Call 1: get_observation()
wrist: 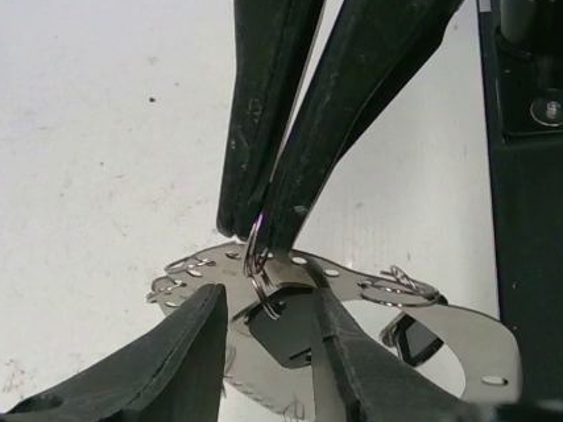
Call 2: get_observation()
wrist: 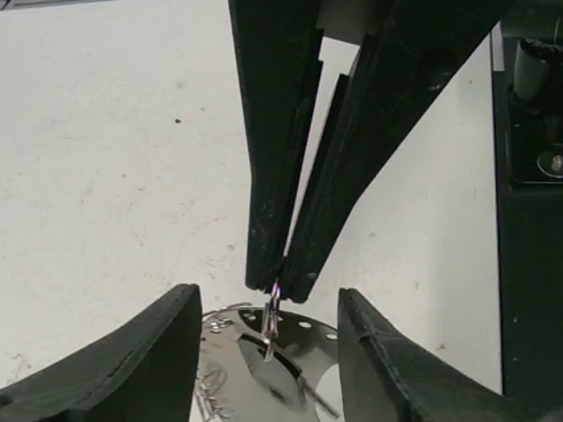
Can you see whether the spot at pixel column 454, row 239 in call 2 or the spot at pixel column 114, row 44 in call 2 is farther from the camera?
The spot at pixel column 114, row 44 in call 2
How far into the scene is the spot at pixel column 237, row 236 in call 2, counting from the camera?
478 millimetres
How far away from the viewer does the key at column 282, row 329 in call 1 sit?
158 millimetres
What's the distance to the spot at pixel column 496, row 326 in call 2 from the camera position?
383 millimetres
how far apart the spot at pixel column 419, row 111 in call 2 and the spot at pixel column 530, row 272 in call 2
321 millimetres
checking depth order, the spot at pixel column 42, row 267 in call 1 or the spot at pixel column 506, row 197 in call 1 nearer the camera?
The spot at pixel column 506, row 197 in call 1
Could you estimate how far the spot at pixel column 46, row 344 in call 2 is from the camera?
448 millimetres
